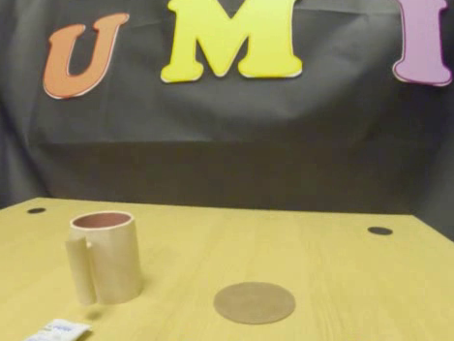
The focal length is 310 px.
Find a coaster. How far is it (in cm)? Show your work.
Position in the image: (251, 302)
Edges: (214, 303), (294, 303)
Span in pixels = 294 − 214 = 80 px
Real span ≈ 8.6 cm
Depth = focal length × real span ÷ span in pixels = 310 × 8.6 ÷ 80 = 33.3 cm
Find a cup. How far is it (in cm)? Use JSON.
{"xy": [104, 257], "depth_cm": 27.4}
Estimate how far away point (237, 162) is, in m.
0.714
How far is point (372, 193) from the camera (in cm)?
71.3
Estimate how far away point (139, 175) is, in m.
0.728
